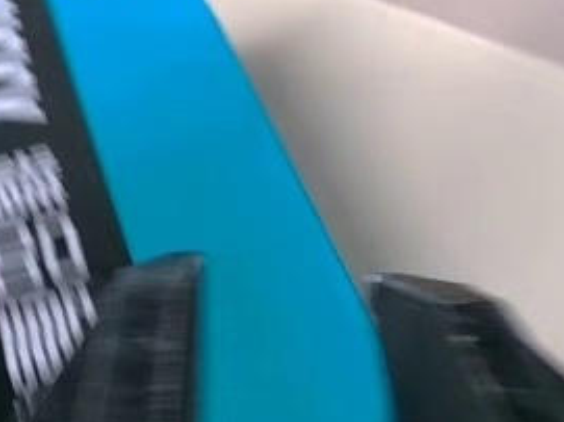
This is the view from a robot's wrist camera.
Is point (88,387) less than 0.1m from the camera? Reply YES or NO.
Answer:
YES
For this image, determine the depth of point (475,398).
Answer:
roughly 0.072m
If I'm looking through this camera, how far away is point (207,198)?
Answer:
roughly 0.183m
